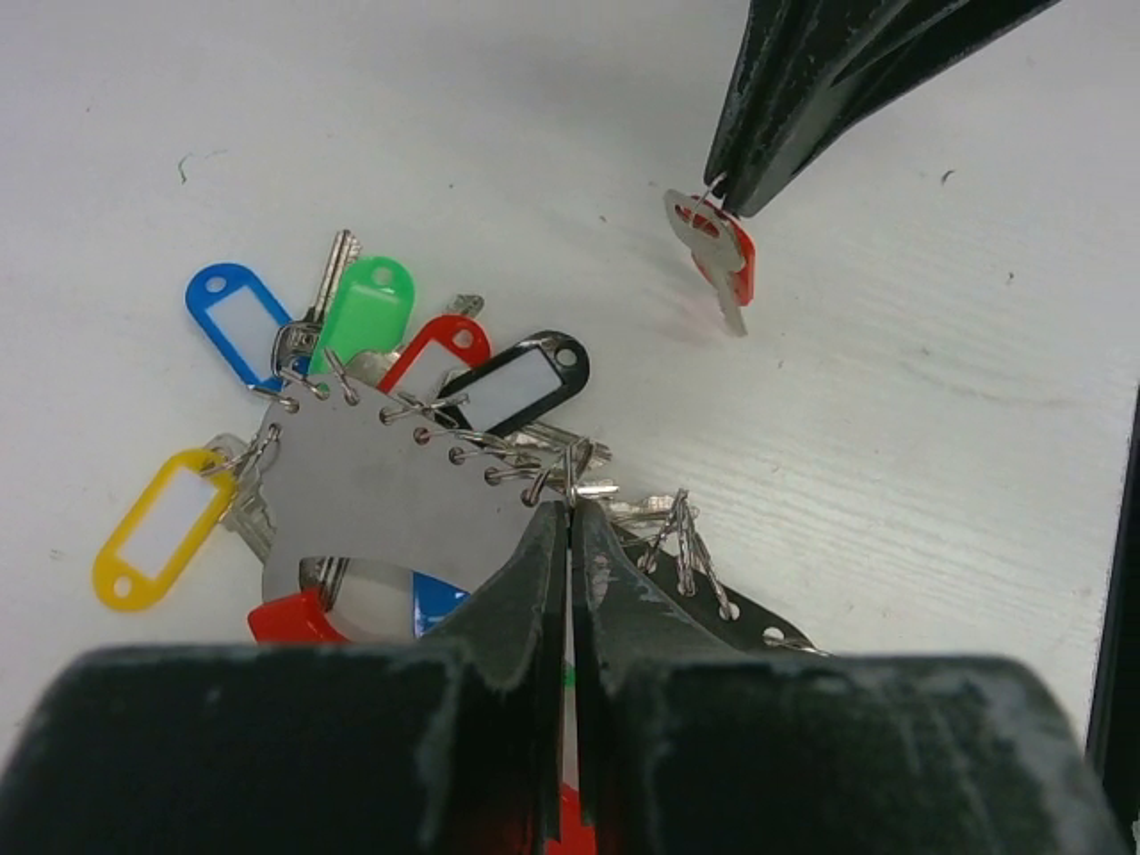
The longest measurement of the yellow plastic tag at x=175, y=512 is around 0.049 metres.
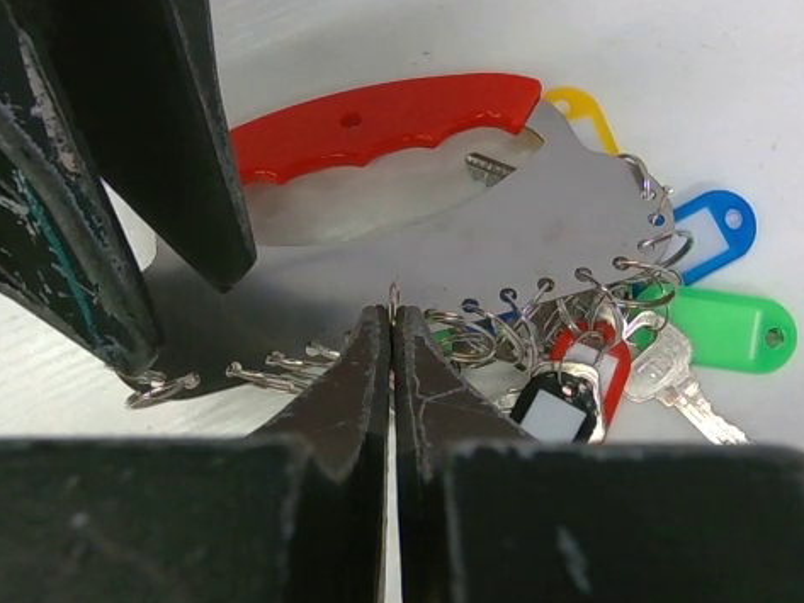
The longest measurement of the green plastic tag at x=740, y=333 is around 0.036 metres.
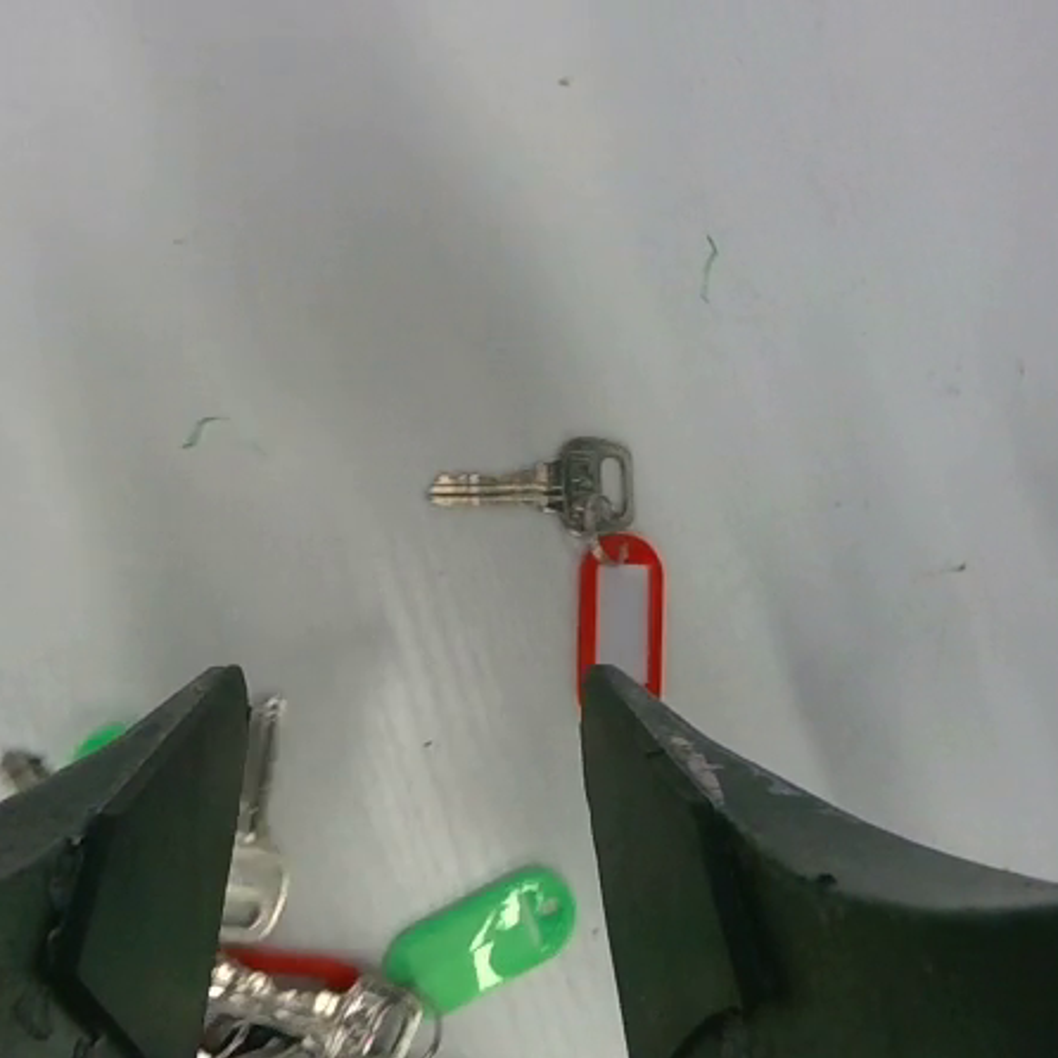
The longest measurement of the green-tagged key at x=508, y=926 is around 0.044 metres.
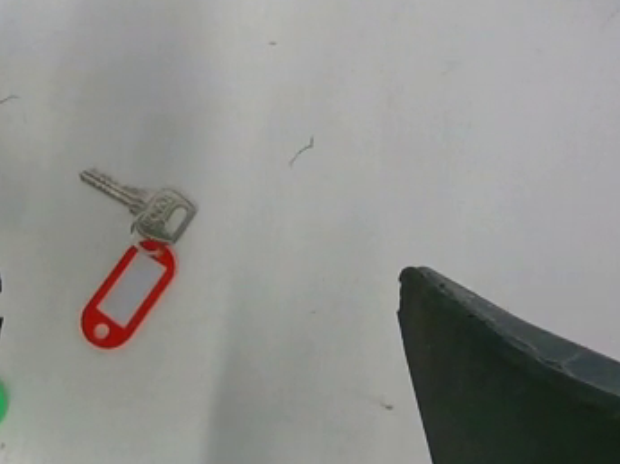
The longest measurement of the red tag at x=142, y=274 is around 0.048 metres.
